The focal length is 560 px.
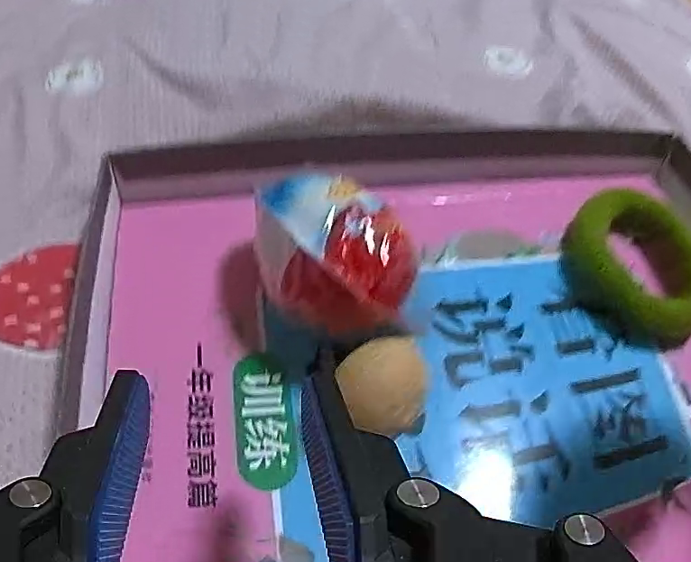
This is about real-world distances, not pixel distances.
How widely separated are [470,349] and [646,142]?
0.170 meters

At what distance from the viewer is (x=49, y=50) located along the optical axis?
0.303 m

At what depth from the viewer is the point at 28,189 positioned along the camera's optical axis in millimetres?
234

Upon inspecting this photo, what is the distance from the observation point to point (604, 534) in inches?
2.92

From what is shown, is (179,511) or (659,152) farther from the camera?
(659,152)

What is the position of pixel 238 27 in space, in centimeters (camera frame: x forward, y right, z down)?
(33.1, -6.5, -16.5)

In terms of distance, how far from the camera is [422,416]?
7.60 inches

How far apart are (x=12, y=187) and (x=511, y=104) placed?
0.906 feet

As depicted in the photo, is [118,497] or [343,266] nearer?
[118,497]

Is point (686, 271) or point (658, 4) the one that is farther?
point (658, 4)

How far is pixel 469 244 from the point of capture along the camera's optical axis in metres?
0.244

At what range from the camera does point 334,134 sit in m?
0.240

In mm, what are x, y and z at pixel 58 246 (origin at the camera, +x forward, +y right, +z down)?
(219, -124, -14)

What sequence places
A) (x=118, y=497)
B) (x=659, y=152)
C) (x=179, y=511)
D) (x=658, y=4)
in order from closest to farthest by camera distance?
(x=118, y=497)
(x=179, y=511)
(x=659, y=152)
(x=658, y=4)

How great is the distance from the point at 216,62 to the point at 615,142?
23.1 centimetres

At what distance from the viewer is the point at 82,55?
30.1 cm

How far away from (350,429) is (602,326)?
0.542ft

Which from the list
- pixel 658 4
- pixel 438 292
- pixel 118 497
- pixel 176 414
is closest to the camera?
pixel 118 497

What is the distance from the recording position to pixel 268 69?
0.982 ft

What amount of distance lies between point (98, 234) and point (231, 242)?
0.056m

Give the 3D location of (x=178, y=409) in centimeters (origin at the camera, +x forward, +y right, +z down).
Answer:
(18.4, -5.7, 4.6)

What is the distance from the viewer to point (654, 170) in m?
0.283

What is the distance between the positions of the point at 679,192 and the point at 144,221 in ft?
0.934
